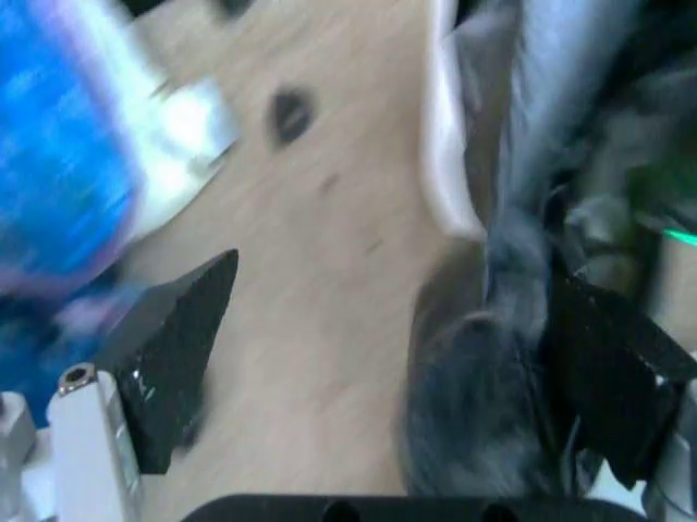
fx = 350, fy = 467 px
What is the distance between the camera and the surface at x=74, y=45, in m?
0.361 m
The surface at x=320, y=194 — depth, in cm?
44.3 cm
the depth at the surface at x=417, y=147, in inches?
17.5 in
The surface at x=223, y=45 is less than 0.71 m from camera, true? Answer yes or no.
yes
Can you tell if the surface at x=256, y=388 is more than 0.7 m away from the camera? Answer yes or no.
no
